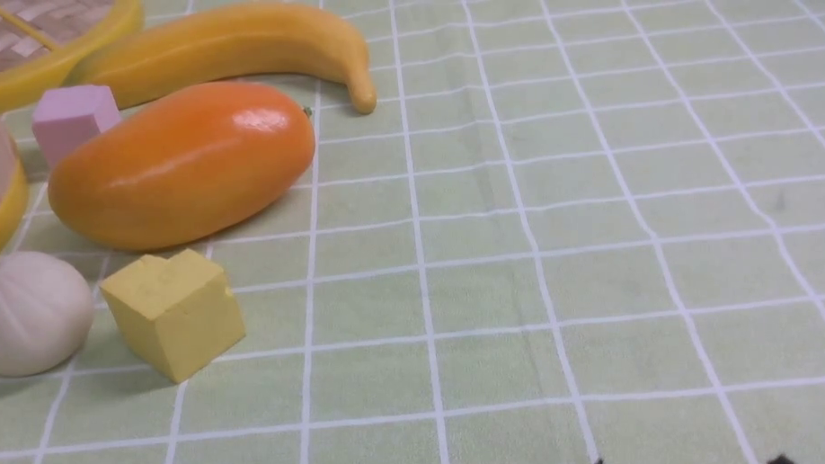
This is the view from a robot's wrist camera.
[request] What would you say the width of the yellow cube is? I need it in inches. Round it. Don't use digits.
[reply] two inches
